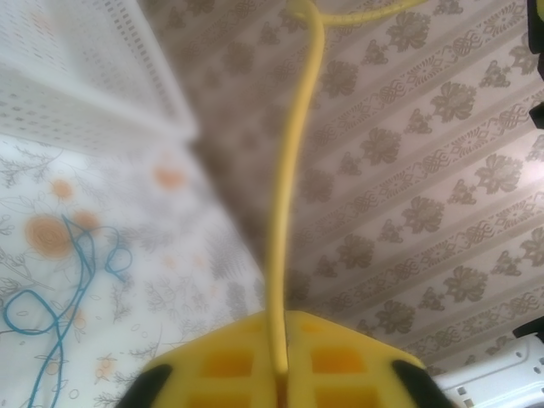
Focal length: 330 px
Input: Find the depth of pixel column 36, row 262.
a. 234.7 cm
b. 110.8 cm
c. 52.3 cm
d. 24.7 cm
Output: d. 24.7 cm
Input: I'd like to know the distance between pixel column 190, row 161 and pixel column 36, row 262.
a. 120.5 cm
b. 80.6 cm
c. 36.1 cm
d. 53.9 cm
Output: c. 36.1 cm
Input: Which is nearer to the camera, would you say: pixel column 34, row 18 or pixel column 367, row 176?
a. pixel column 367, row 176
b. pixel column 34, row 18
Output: b. pixel column 34, row 18
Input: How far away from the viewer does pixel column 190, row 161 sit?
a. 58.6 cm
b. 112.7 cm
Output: a. 58.6 cm
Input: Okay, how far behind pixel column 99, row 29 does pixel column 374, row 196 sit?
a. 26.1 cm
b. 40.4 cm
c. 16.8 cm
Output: c. 16.8 cm
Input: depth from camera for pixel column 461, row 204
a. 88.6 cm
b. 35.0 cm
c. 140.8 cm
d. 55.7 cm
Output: d. 55.7 cm
